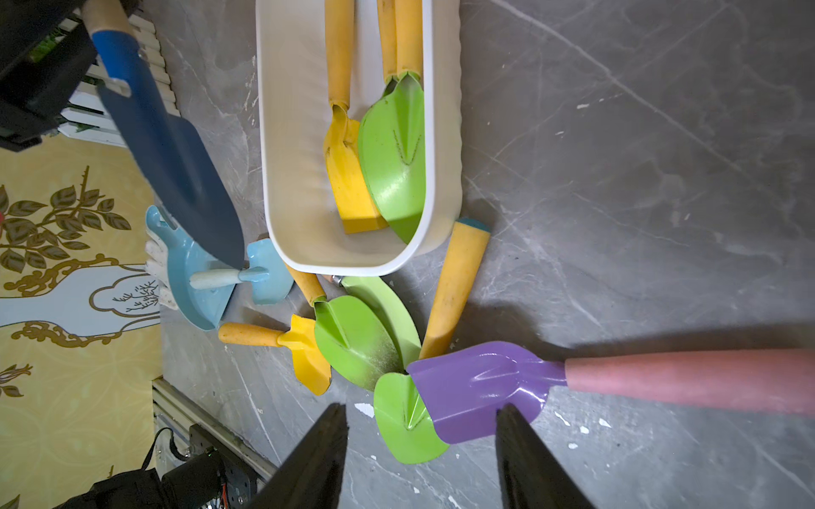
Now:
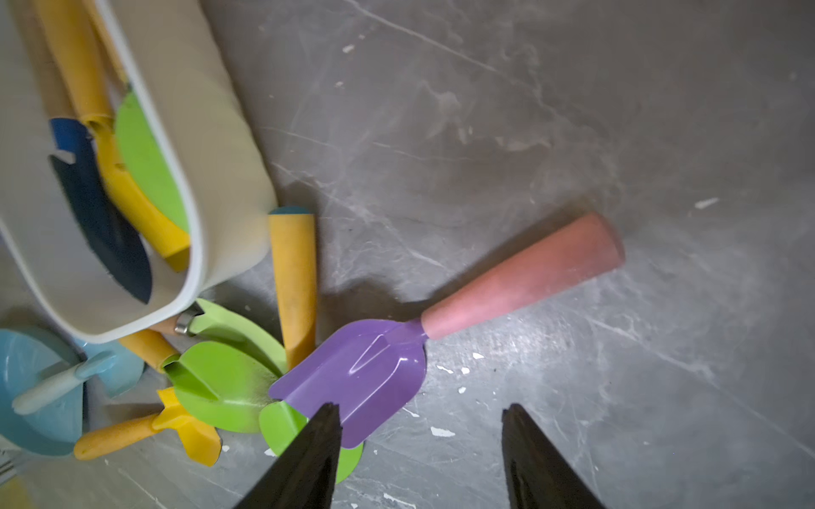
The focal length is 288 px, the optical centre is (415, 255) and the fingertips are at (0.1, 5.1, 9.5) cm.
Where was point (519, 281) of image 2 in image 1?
[701, 381]
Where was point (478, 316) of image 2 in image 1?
[634, 391]
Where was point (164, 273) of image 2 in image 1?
[340, 230]
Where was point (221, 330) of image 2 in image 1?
[364, 292]
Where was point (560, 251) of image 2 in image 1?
[767, 373]
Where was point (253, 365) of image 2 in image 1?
[382, 332]
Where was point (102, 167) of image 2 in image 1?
[328, 139]
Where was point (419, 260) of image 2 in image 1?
[577, 311]
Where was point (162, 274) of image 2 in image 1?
[339, 231]
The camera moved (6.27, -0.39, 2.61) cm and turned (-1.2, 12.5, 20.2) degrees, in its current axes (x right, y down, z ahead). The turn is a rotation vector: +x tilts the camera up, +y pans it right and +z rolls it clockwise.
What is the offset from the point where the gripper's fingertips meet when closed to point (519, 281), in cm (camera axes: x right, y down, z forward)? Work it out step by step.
Same point in image 1: (701, 381)
Lens distortion: small
Corrected for the turn = (701, 381) rotated by (1.2, -12.5, -20.2) degrees = (616, 275)
Parallax in x = 616 - 519 = 97 px
Pixels from centre = 616 - 415 = 201 px
Depth = (focal length * move right - pixels from centre * move ahead) / parallax = (288 * 6.27 - 201 * 2.61) / 97 = (1805.76 - 524.61) / 97 = 1281.15 / 97 = 13.2 cm
Right of the camera = (x - centre x) * depth / focal length = (519 - 415) * 13.2 / 288 = 4.8 cm
Down from the camera = (y - centre y) * depth / focal length = (281 - 255) * 13.2 / 288 = 1.2 cm
Offset = (right, down, depth) - fingertips = (4.8, 1.2, 13.2) - (0.1, 5.1, 9.5) = (4.7, -3.9, 3.7) cm
Between the fingers? no
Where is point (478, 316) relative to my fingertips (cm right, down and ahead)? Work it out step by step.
Same point in image 1: (634, 391)
Lens distortion: small
Corrected for the turn = (634, 391) rotated by (1.2, -12.5, -20.2) degrees = (574, 304)
Parallax in x = 574 - 478 = 96 px
Pixels from centre = 574 - 415 = 159 px
Depth = (focal length * move right - pixels from centre * move ahead) / parallax = (288 * 6.27 - 159 * 2.61) / 96 = (1805.76 - 414.99) / 96 = 1390.77 / 96 = 14.5 cm
Right of the camera: about 3.2 cm
Down from the camera: about 2.9 cm
Offset = (right, down, depth) - fingertips = (3.2, 2.9, 14.5) - (0.1, 5.1, 9.5) = (3.1, -2.2, 5.0) cm
Between the fingers? no
